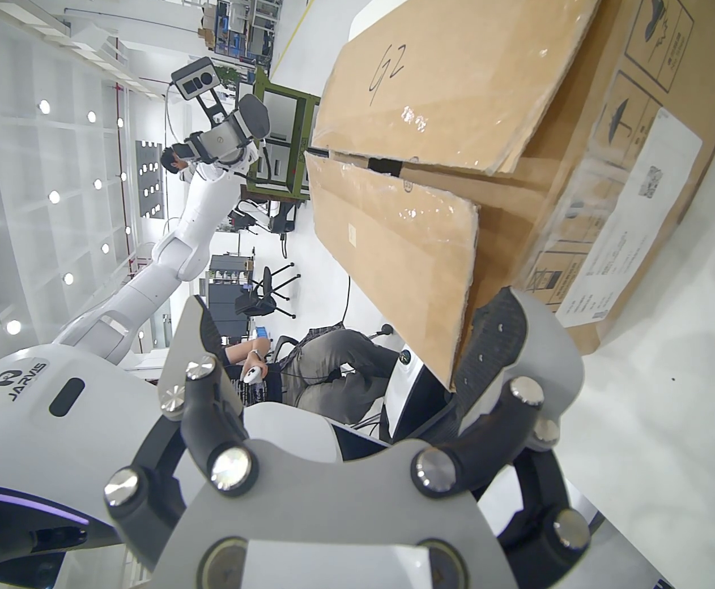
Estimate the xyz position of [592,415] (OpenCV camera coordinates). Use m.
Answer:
(0.210, 0.108, 0.234)

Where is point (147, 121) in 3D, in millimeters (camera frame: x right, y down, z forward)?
(-4583, -3761, 5277)

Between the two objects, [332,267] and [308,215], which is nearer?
[332,267]

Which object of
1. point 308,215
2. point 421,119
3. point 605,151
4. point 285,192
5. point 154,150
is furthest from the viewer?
point 154,150

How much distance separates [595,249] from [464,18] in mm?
145

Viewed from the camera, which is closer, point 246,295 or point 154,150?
point 246,295

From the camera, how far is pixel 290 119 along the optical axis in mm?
1731

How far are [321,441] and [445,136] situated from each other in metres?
0.56

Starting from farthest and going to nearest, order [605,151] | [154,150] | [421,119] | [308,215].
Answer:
[154,150] > [308,215] > [421,119] > [605,151]

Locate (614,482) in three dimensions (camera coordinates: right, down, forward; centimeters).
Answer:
(21.9, 16.2, 21.7)

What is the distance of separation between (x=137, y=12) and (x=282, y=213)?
474.5 centimetres

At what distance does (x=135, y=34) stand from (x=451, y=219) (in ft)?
22.97

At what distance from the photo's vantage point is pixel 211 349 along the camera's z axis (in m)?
0.09

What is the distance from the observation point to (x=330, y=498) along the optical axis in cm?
5.6

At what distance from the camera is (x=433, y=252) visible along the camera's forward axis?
14.3cm

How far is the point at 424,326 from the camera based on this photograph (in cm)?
17.2

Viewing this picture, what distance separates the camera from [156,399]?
1.454ft

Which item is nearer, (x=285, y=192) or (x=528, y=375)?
(x=528, y=375)

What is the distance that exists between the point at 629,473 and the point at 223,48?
6.60m

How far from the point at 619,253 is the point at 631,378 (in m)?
0.12

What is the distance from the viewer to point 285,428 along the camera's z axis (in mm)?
515

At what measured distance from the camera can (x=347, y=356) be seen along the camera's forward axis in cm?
112.3

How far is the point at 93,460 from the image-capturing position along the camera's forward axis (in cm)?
32.3
